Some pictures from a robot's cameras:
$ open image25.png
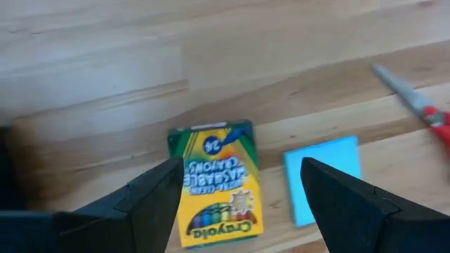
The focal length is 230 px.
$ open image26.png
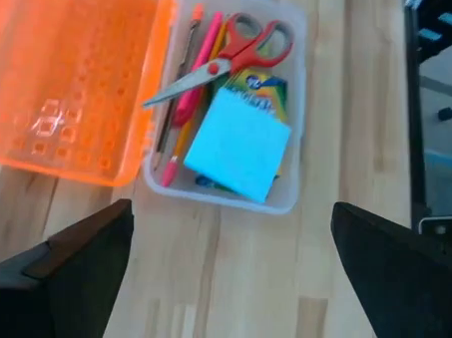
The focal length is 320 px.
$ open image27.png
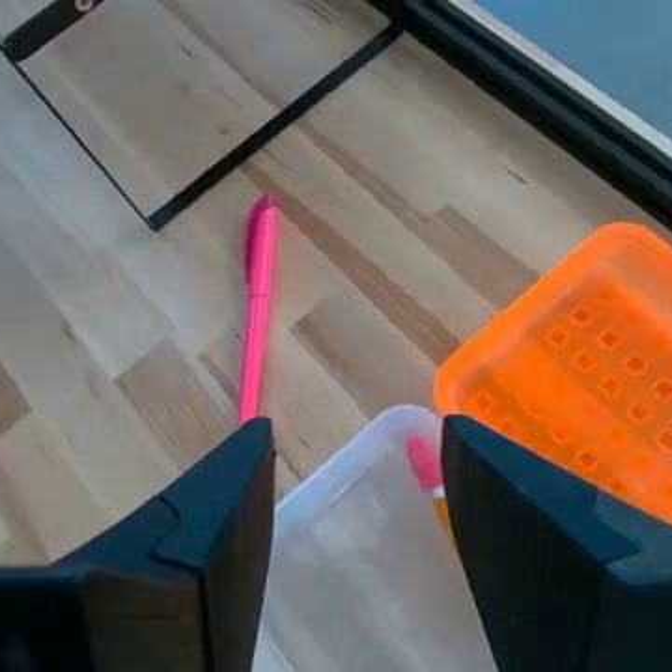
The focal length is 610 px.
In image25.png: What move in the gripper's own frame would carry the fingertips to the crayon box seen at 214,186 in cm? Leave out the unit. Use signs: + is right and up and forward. (-2.1, -5.7, 6.9)
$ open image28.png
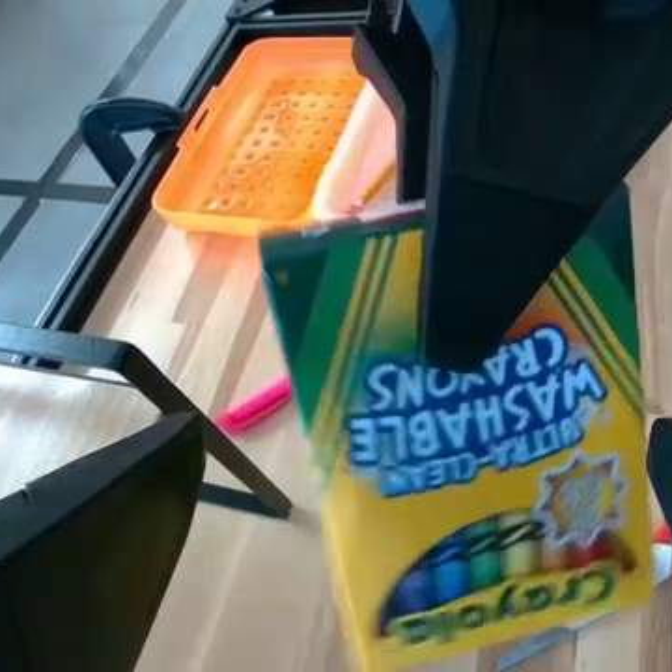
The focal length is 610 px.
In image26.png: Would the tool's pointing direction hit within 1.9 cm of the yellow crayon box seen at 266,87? No
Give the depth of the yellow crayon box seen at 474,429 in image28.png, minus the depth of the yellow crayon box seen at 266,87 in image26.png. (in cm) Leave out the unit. -19.0
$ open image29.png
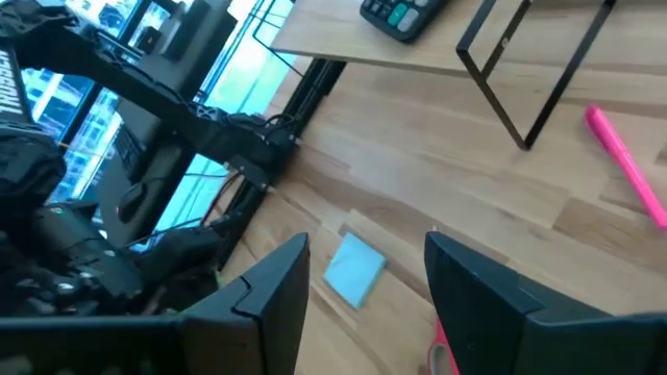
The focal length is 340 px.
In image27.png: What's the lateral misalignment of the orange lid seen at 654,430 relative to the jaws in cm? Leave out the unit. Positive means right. 15.3
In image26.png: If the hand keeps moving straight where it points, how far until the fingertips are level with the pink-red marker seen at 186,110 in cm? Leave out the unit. 20.0
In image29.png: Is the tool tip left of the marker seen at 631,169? Yes
